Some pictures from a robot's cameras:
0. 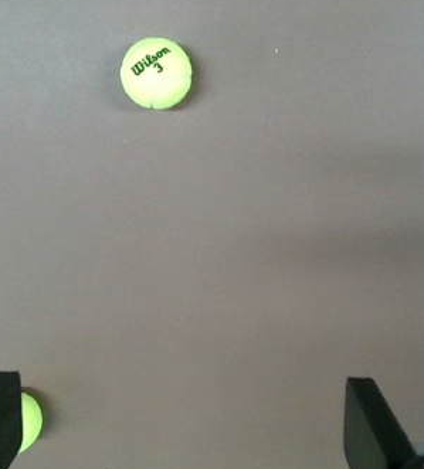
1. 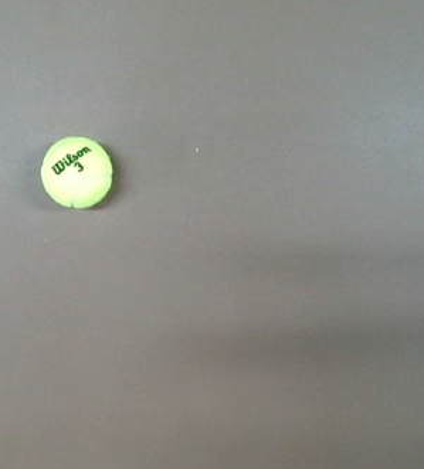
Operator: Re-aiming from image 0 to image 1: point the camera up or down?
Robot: Up.
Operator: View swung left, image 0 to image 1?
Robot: No.
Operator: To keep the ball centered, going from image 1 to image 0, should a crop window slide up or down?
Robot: Up.
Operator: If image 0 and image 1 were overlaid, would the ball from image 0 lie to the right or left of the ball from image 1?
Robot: Right.
